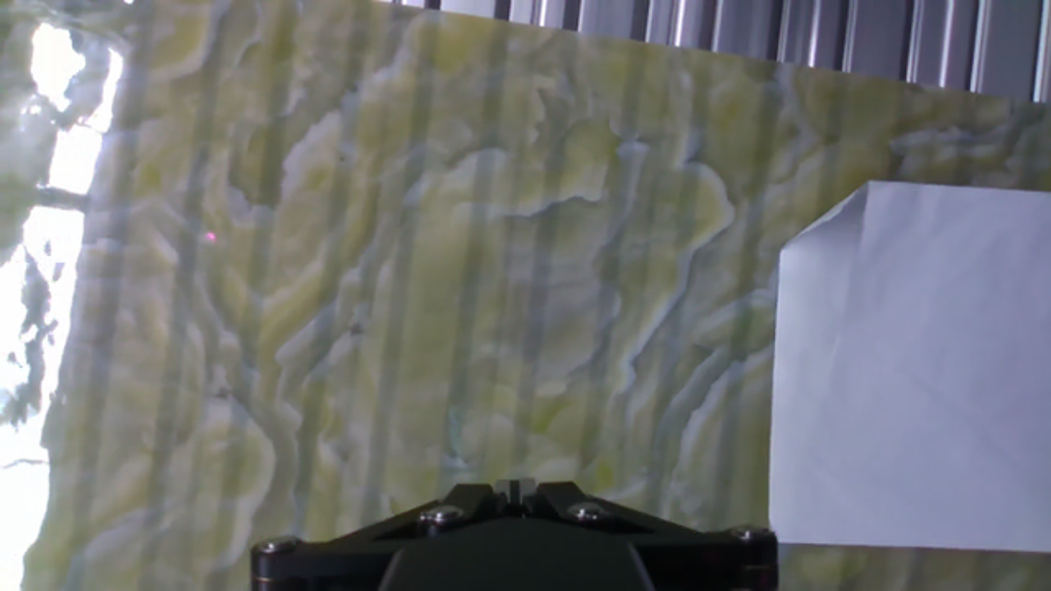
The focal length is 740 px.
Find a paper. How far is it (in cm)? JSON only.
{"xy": [912, 378], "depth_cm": 43.4}
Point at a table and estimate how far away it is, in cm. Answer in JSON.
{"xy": [411, 281], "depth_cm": 42.4}
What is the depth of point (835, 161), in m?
0.434
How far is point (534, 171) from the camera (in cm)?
42.7
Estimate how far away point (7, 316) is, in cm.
41.4
